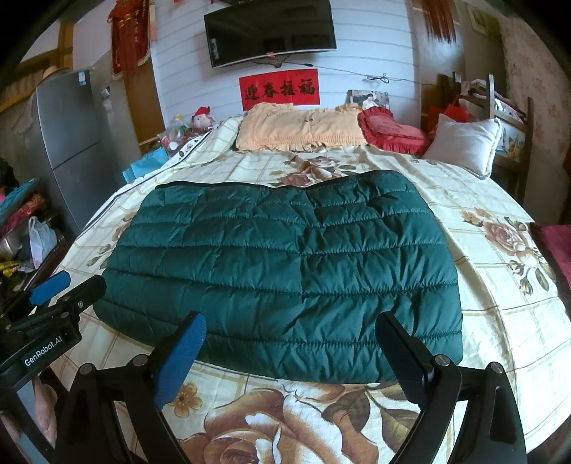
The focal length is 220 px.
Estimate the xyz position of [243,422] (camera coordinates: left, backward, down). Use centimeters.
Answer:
(4.1, -15.9, 16.0)

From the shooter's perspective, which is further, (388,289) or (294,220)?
(294,220)

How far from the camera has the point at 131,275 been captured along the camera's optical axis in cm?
22.1

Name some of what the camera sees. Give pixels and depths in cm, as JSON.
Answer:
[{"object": "puffy green jacket", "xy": [285, 271], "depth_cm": 19.5}]

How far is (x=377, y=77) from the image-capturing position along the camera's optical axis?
0.90 meters

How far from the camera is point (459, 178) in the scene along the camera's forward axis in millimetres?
515

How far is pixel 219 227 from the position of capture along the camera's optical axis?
8.94 inches

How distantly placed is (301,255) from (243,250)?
0.182 feet

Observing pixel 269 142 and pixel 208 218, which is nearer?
pixel 208 218

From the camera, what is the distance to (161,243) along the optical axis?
23.8 cm

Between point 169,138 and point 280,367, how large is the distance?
1415mm

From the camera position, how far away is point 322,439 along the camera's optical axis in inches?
5.60

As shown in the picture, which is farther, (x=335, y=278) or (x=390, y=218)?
(x=390, y=218)

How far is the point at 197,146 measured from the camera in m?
0.99

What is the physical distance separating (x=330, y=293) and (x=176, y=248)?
170 millimetres

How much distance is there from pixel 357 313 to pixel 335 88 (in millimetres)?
1348

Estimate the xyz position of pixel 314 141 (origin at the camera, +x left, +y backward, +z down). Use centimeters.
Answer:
(-13.1, -94.7, -52.9)

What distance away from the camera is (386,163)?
0.60 meters
